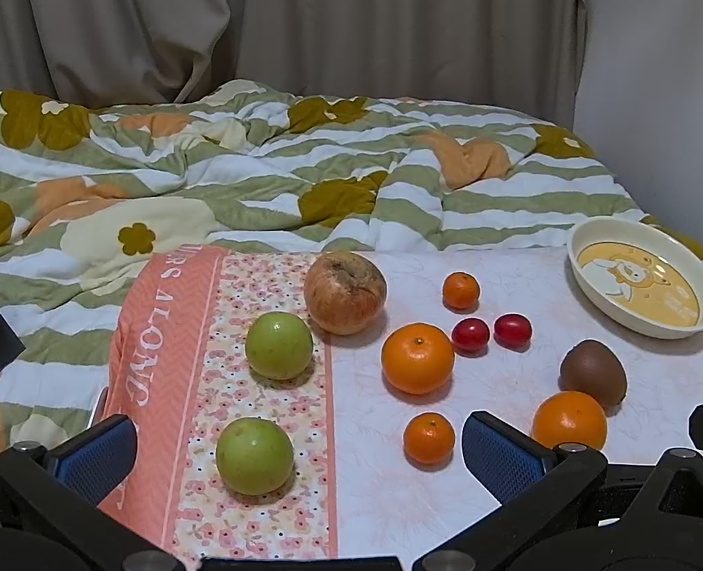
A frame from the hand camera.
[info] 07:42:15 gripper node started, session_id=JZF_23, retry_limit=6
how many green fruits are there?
there are two green fruits.
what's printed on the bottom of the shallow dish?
a cartoon animal on yellow
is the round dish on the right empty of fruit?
yes, there's no fruit in the dish.
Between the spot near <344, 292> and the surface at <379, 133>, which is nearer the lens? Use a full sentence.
Of the surface at <379, 133> and the spot near <344, 292>, the shallower in depth is the spot near <344, 292>.
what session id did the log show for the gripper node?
the session id was JZF_23.
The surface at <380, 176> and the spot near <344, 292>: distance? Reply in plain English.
Straight-line distance, the surface at <380, 176> to the spot near <344, 292>: 683 mm.
